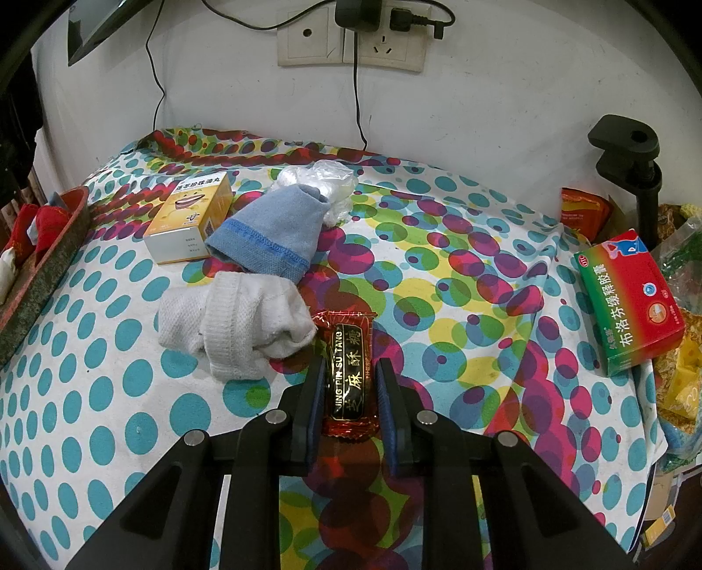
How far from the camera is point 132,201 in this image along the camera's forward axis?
0.24 m

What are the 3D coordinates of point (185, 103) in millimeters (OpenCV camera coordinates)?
(-264, -313, 288)

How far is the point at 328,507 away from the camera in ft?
0.28

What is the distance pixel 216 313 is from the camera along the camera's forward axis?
99 mm

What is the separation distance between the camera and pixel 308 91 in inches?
9.72

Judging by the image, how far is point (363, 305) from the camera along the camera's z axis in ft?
0.51

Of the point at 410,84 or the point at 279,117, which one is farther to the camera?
the point at 279,117

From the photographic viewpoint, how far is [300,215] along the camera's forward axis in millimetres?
155

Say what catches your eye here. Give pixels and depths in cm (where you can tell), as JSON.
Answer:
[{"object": "dotted tablecloth", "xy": [110, 421]}, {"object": "red candy bar", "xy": [349, 342], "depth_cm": 11.4}]

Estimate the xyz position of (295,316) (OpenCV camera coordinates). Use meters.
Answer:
(-0.024, 0.008, 0.117)

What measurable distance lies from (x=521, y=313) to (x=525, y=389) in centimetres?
4.4

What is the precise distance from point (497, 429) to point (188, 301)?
15.5 centimetres

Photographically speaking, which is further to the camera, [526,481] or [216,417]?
[216,417]

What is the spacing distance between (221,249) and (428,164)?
0.787 ft

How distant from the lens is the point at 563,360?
5.18 inches

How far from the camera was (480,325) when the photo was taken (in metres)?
0.15

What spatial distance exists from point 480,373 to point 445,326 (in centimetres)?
3.6

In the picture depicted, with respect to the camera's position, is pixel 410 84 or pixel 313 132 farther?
pixel 313 132
